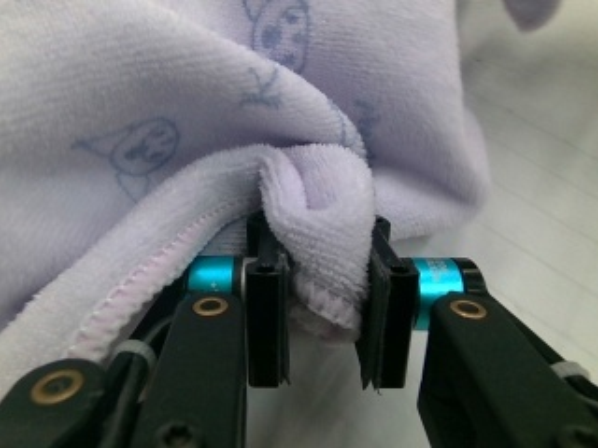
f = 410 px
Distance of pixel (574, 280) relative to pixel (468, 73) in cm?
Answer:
9.8 cm
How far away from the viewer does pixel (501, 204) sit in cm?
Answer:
14.5 cm
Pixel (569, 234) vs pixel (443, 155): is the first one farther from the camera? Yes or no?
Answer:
yes
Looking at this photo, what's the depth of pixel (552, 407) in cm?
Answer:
5.1 cm
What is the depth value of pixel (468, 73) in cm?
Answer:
18.2 cm
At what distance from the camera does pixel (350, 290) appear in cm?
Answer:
8.4 cm
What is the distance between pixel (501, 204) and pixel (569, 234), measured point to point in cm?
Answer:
2.4 cm
